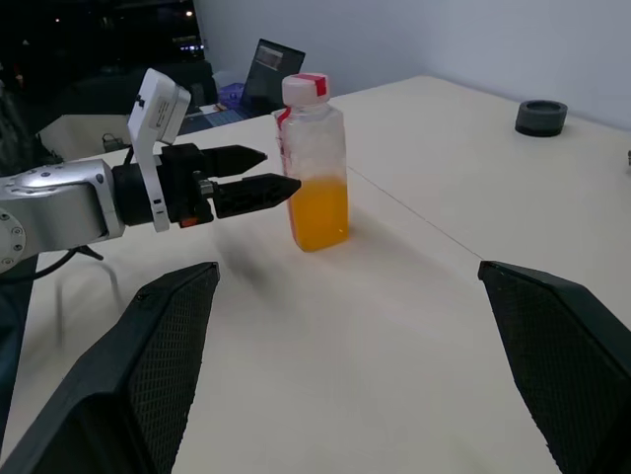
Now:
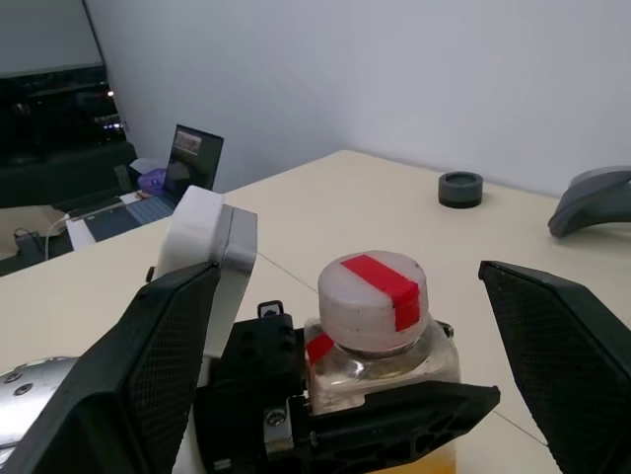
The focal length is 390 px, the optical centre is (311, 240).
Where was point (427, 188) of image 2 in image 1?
[505, 116]
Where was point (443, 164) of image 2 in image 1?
[526, 96]
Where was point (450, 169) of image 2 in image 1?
[533, 98]
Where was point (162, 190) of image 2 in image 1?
[239, 104]
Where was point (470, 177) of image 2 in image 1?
[554, 105]
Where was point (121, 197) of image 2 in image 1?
[201, 108]
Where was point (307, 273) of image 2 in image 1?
[375, 176]
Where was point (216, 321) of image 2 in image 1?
moved
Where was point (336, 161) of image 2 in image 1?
[414, 86]
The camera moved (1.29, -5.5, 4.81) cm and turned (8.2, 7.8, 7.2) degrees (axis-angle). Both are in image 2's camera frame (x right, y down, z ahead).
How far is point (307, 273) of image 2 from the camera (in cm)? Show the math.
Match in image 1: (375, 176)
Lens distortion: small
With the camera's turn undone = (375, 176) rotated by (-8.2, -7.8, -7.2) degrees = (316, 229)
Disparity in y = 229 − 273 = -44 px
Pixels from centre = 229 − 240 = -11 px
Depth = (focal length × move down − pixels from centre × move ahead) / disparity = (390 × (-5.5) − (-11) × 4.81) / (-44) = (-2145 − (-52.91)) / (-44) = -2092.09 / (-44) = 47.5 cm
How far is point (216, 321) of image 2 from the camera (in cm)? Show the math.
Match in image 1: it moved, so can't triangulate
Depth by eye ≈ 11.7 cm
